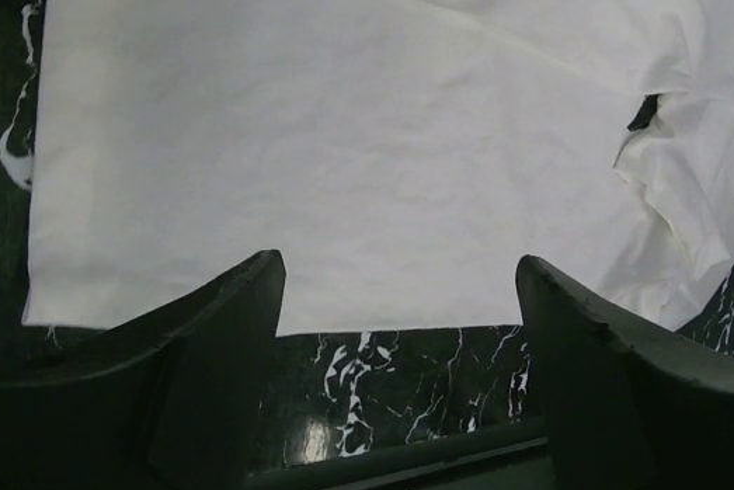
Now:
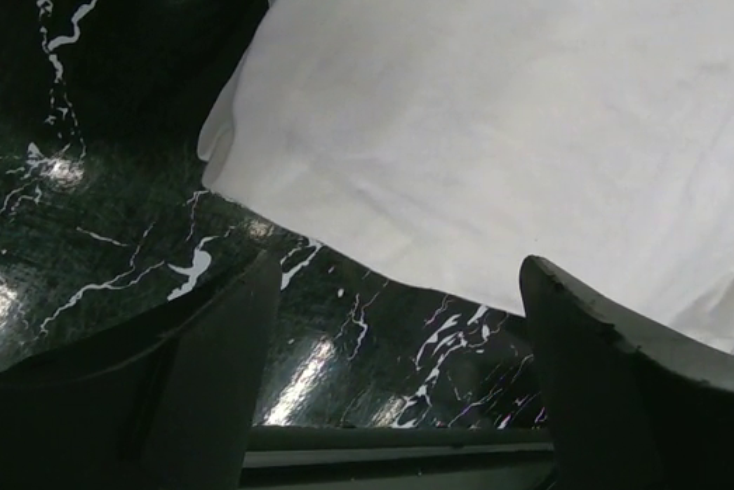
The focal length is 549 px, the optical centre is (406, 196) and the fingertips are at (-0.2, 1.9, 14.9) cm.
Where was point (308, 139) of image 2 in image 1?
[109, 264]
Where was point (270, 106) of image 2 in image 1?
[62, 256]
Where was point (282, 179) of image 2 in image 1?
[98, 297]
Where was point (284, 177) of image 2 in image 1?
[99, 296]
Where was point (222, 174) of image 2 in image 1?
[30, 313]
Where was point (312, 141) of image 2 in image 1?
[114, 264]
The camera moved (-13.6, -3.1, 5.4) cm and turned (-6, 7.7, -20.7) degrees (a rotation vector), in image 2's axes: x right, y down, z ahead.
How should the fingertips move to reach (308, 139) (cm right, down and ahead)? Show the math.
Same point in image 1: (109, 264)
Lens distortion: small
Corrected for the turn = (109, 264) rotated by (6, -7.7, 20.7) degrees = (11, 78)
Disparity in x = 11 - 308 = -297 px
Pixels from centre = 11 - 406 = -395 px
Depth = (focal length * move right - pixels from centre * move ahead) / disparity = (549 * (-13.6) - (-395) * 5.4) / (-297) = (-7466.4 - (-2133)) / (-297) = -5333.4 / (-297) = 18.0 cm
Right of the camera = (x - centre x) * depth / focal length = (308 - 406) * 18.0 / 549 = -3.2 cm
Down from the camera = (y - centre y) * depth / focal length = (139 - 196) * 18.0 / 549 = -1.9 cm
Offset = (right, down, depth) - fingertips = (-3.2, -1.9, 18.0) - (-0.2, 1.9, 14.9) = (-3.0, -3.8, 3.1) cm
Would closing now pinch that exact spot? no
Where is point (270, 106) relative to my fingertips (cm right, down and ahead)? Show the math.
Same point in image 1: (62, 256)
Lens distortion: small
Corrected for the turn = (62, 256) rotated by (6, -7.7, 20.7) degrees = (-40, 49)
Disparity in x = -40 - 270 = -310 px
Pixels from centre = -40 - 406 = -446 px
Depth = (focal length * move right - pixels from centre * move ahead) / disparity = (549 * (-13.6) - (-446) * 5.4) / (-310) = (-7466.4 - (-2408.4)) / (-310) = -5058 / (-310) = 16.3 cm
Right of the camera = (x - centre x) * depth / focal length = (270 - 406) * 16.3 / 549 = -4.0 cm
Down from the camera = (y - centre y) * depth / focal length = (106 - 196) * 16.3 / 549 = -2.7 cm
Offset = (right, down, depth) - fingertips = (-4.0, -2.7, 16.3) - (-0.2, 1.9, 14.9) = (-3.8, -4.6, 1.4) cm
Would closing now pinch that exact spot? no
